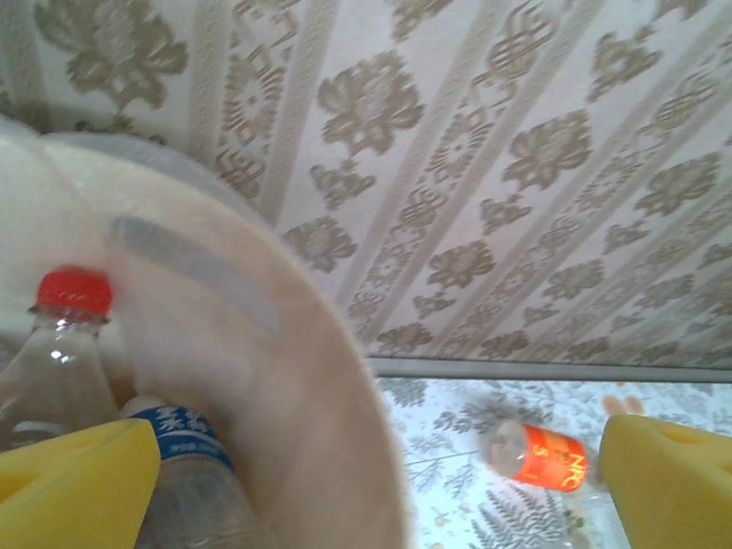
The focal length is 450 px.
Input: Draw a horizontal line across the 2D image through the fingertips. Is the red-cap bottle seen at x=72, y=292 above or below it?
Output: Above.
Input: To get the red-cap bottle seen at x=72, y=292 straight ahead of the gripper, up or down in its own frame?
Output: Down.
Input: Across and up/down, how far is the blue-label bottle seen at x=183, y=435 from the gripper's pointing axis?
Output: 3.9in left and 4.1in down.
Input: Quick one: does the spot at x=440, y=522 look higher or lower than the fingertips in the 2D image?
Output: Lower.
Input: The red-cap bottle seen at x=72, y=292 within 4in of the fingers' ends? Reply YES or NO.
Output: NO.
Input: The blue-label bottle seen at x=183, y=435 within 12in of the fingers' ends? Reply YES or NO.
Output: YES.
